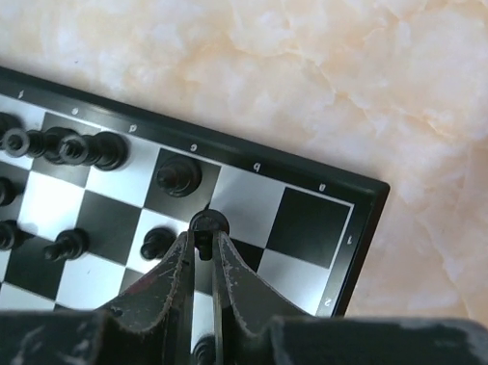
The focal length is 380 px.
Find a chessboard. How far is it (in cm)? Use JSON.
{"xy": [303, 216], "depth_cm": 17.8}
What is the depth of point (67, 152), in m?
0.146
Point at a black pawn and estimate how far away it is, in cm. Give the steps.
Location: (71, 243)
Endpoints: (63, 231), (68, 259)
Apparent span = √((68 − 63)² + (259 − 231)²) = 28 px
Physical span ≈ 1.4 cm
Depth = focal length × physical span / apparent span = 380 × 1.4 / 28 = 19.0 cm
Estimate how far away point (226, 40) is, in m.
0.194
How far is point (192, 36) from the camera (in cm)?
19.6
